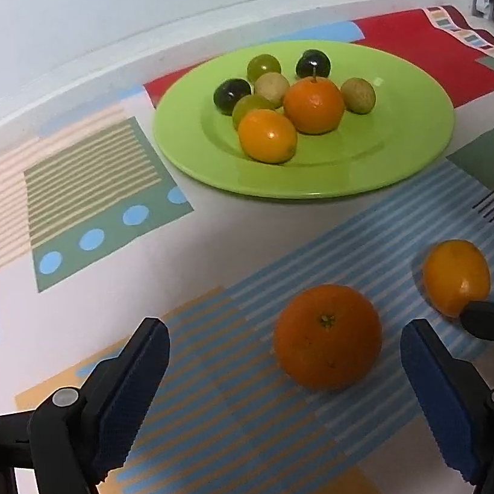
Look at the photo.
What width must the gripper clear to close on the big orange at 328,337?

4.0 cm wide.

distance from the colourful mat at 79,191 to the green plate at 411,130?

roughly 22.9 cm

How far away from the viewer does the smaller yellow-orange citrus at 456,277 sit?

14.1 cm from the camera.

